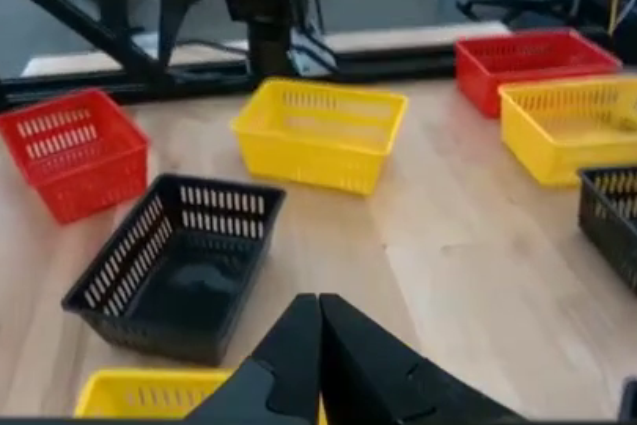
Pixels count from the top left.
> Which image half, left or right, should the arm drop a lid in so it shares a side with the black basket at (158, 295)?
Left.
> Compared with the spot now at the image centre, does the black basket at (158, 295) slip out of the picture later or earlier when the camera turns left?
Later.
